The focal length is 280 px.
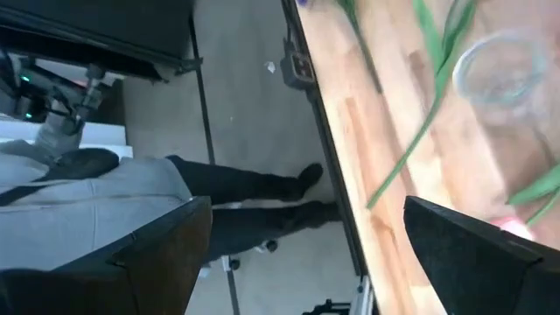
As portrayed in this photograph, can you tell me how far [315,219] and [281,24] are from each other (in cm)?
113.4

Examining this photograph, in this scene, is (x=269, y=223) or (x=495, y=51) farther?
(x=269, y=223)

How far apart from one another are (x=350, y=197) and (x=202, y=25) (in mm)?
2283

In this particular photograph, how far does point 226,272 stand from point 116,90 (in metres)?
2.931

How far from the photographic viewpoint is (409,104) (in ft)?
1.187

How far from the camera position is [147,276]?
6.5 cm

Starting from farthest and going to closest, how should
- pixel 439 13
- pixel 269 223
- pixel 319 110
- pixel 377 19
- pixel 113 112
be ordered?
1. pixel 113 112
2. pixel 269 223
3. pixel 319 110
4. pixel 377 19
5. pixel 439 13

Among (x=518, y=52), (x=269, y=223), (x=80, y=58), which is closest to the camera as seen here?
(x=518, y=52)

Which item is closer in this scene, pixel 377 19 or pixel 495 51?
pixel 495 51

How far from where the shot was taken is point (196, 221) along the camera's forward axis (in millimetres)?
91

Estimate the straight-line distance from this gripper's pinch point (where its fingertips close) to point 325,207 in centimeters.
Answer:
127.5

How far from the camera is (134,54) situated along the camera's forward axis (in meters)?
2.083

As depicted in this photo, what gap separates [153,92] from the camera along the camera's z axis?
9.306 ft

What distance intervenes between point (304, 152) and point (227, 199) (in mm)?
617

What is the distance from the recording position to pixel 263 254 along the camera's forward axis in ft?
5.626

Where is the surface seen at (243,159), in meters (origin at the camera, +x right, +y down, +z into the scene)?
(-0.272, 0.018, 1.838)

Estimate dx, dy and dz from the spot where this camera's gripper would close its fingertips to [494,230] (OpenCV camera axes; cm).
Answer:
(4.5, 0.1, -3.5)

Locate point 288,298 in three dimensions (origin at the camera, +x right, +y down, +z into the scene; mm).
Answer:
(15, 793, 1570)

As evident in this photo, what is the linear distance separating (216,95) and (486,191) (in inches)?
77.99

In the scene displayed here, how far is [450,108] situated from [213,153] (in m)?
1.894

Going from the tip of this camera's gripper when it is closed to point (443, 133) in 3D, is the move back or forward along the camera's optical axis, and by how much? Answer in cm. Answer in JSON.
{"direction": "forward", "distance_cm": 22.4}

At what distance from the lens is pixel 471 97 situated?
1.032ft

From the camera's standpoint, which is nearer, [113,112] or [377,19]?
[377,19]

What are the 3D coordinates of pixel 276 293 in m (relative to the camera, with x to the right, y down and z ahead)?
(-0.051, 0.792, 1.629)

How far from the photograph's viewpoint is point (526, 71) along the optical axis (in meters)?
0.283

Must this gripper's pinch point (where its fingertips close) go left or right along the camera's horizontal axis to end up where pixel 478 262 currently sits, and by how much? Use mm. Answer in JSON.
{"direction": "right", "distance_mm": 38}

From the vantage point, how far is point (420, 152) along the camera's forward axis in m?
0.350
